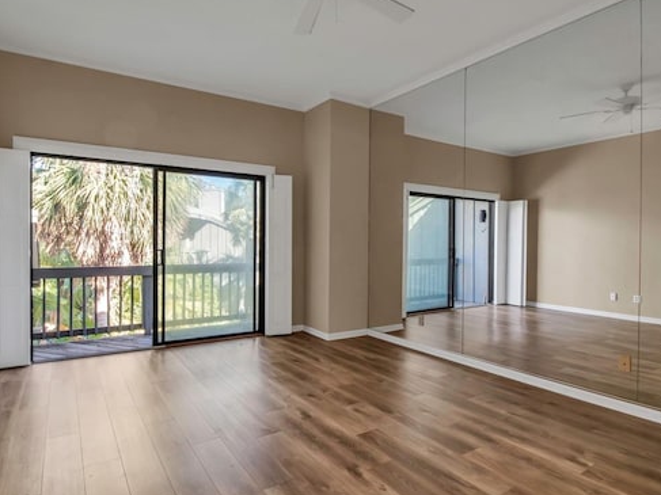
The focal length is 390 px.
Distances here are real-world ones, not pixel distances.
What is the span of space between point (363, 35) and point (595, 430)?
3477mm

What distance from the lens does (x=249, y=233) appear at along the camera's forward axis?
5.09 meters

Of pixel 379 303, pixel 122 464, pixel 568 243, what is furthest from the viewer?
pixel 379 303

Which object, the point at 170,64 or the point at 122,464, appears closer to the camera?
the point at 122,464

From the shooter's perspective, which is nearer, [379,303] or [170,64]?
[170,64]

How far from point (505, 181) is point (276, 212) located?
2.67 metres

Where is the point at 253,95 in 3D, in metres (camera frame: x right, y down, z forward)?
(-0.97, -1.90, 4.87)

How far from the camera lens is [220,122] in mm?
4754

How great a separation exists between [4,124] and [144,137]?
1.21m

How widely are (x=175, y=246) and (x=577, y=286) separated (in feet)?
13.5

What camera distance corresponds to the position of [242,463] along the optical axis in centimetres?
210

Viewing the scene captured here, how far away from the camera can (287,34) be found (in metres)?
3.43

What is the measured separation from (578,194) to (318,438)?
286 centimetres

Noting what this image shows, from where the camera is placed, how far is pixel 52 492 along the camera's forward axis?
182cm

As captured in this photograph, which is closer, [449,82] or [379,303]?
[449,82]

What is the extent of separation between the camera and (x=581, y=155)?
327 cm

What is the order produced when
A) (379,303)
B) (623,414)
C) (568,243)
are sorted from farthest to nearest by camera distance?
1. (379,303)
2. (568,243)
3. (623,414)

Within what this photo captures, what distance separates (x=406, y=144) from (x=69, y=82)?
12.2 feet

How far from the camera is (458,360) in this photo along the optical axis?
13.2 ft

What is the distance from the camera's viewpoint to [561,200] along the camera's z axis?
352cm

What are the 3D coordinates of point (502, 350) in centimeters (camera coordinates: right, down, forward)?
(166, 99, 379)

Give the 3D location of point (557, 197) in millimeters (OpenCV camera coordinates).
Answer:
(2038, -453, 3561)

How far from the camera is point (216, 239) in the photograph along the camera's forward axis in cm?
485
